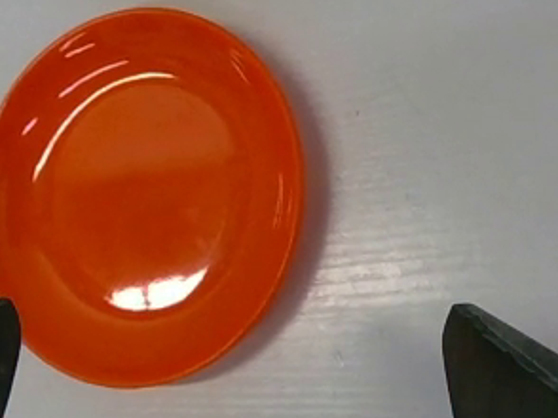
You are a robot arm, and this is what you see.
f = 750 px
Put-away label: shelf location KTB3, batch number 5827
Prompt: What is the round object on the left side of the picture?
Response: A shiny plate

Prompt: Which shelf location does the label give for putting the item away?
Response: The label gives shelf location KTB3.

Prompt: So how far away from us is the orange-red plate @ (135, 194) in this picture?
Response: 0.305 meters

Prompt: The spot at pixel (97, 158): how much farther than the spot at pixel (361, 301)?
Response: 0.042 meters

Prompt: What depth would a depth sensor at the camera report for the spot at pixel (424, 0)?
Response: 0.276 meters

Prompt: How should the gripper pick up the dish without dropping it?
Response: Grip it firmly but gently by the rim and keep it level, since its glossy surface may be slippery.

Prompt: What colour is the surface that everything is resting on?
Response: The surface is a pale greyish white.

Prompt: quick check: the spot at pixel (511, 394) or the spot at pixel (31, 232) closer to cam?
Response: the spot at pixel (511, 394)

